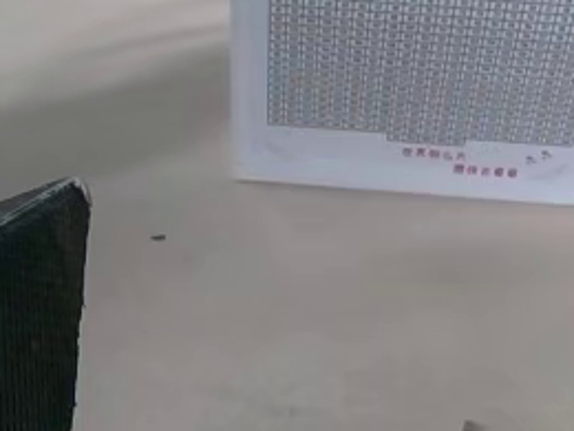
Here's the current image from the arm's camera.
How far does the camera sit from the spot at 307,20?
~13.7in

how much further back is the spot at 208,394 compared to the spot at 58,219
~8.5in

what depth is the spot at 387,16 at
~13.4in

Camera-to-spot at 553,213 range?
~16.3in

